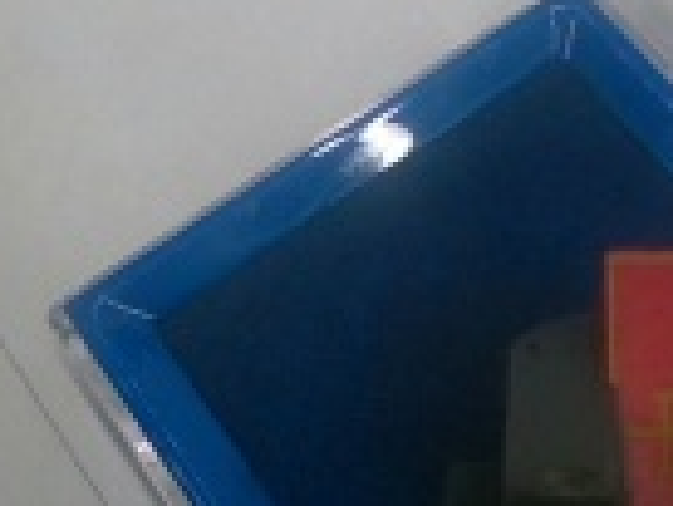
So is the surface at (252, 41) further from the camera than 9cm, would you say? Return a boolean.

true

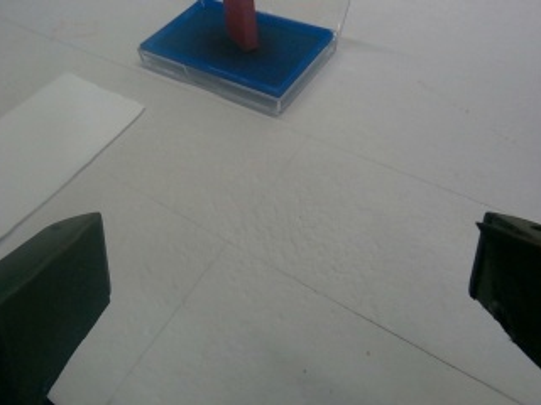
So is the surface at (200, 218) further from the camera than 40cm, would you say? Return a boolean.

false

